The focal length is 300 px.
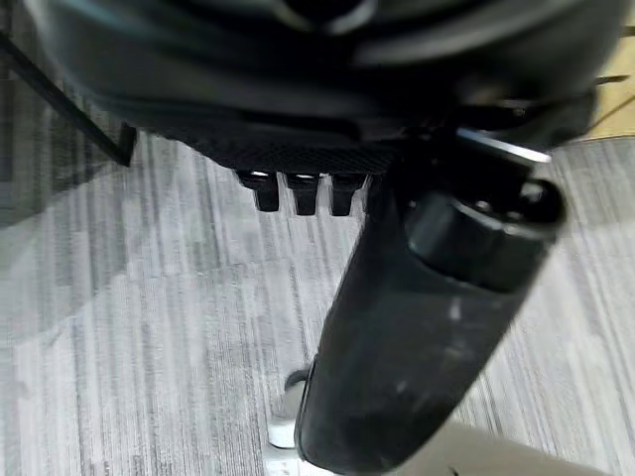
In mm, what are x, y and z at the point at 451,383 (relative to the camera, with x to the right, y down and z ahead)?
(25, 27, 63)

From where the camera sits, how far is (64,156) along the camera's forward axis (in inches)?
25.66

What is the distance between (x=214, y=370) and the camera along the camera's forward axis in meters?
0.592

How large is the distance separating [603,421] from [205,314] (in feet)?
2.814

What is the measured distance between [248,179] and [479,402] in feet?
2.280

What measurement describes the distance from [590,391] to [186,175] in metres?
0.988

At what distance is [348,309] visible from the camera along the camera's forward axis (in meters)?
0.066

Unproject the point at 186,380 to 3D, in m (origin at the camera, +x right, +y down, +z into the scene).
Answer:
(-0.285, 0.249, 0.585)

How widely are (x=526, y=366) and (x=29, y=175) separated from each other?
1.136 m

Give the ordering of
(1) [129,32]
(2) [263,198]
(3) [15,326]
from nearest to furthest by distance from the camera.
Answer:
(1) [129,32] < (2) [263,198] < (3) [15,326]

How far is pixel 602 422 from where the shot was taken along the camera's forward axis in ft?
2.084

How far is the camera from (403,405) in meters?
0.069

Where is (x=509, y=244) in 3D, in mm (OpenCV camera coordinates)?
(26, -1, 45)

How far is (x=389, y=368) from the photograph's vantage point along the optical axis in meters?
0.064

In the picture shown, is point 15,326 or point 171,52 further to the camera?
point 15,326

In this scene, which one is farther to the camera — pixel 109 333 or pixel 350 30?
pixel 109 333

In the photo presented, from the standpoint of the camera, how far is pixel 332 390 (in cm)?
7.5

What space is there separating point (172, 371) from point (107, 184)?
416mm

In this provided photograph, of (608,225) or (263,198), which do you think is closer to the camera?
(263,198)

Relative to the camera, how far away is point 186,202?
0.651 m

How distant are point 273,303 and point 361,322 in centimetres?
58.3

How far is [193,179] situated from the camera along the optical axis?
66.2cm

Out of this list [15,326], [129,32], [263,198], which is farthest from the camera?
[15,326]
